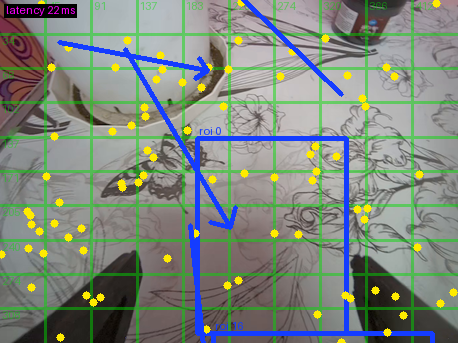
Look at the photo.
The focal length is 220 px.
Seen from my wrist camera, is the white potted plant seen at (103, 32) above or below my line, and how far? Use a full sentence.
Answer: In the wrist view, the vertical jog that puts the tool tip in line with the white potted plant seen at (103, 32) is 8.2 centimetres up.
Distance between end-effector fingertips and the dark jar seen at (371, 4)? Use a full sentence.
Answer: The separation between the fingertips and the dark jar seen at (371, 4) measures 27.3 centimetres.
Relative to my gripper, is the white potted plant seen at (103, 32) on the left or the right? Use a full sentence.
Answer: In the photo, the white potted plant seen at (103, 32) is found to the left of the gripper.
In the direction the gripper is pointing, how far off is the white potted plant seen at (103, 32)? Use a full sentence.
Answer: To be level with the white potted plant seen at (103, 32), the gripper must still advance 9.1 centimetres.
